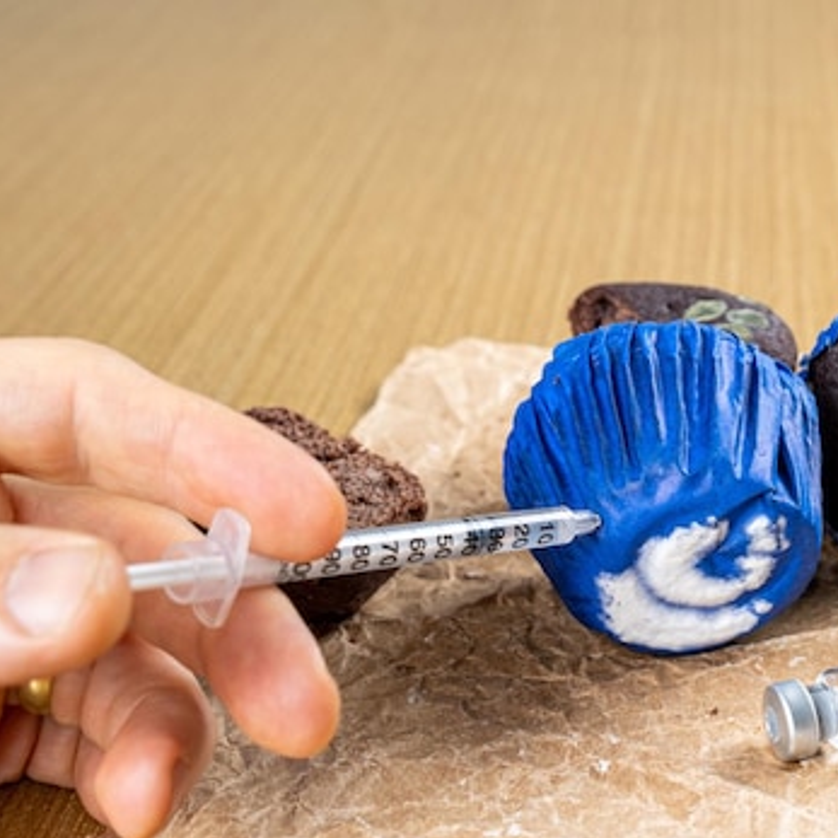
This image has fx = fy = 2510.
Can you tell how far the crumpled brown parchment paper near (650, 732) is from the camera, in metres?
0.440 m.
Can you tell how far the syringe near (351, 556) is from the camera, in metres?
0.427 m.
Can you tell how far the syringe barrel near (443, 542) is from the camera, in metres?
0.436 m.
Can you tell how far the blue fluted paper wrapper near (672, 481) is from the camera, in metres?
0.436 m.
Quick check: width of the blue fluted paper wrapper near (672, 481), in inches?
2.3 in.
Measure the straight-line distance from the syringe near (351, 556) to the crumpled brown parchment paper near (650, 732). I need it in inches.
2.4 in.
